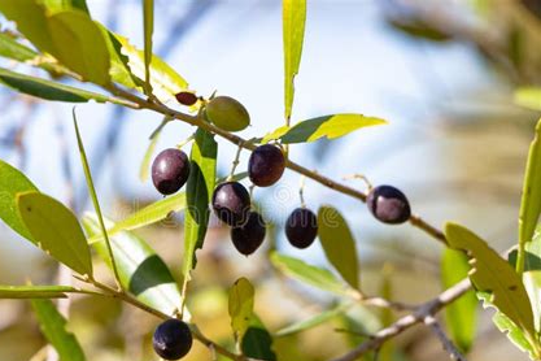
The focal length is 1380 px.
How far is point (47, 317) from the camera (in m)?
0.567
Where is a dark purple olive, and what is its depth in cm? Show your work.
Position in the image: (170, 170)
Edges: (162, 194), (177, 149)
Size in the image = sqrt((177 - 162)^2 + (194 - 149)^2) = 47 px
Actual size: about 1.5 cm
Depth = focal length * actual size / size in the image = 1380 * 1.5 / 47 = 44.0 cm
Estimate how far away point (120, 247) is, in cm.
54.8
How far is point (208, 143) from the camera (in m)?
0.480
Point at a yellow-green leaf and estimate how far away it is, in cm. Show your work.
Position in the image: (493, 277)
Edges: (450, 222), (533, 334)
Size in the image = sqrt((533 - 450)^2 + (334 - 222)^2) = 139 px
Actual size: about 4.7 cm
Depth = focal length * actual size / size in the image = 1380 * 4.7 / 139 = 46.7 cm
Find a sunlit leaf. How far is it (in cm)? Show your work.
Position in the image: (199, 196)
Edges: (187, 279), (206, 131)
Size in the image = sqrt((206 - 187)^2 + (279 - 131)^2) = 149 px
Actual size: about 5.2 cm
Depth = focal length * actual size / size in the image = 1380 * 5.2 / 149 = 48.2 cm
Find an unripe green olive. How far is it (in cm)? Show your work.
Position in the image: (227, 113)
Edges: (208, 104), (249, 124)
Size in the image = sqrt((249 - 208)^2 + (124 - 104)^2) = 46 px
Actual size: about 1.5 cm
Depth = focal length * actual size / size in the image = 1380 * 1.5 / 46 = 45.0 cm
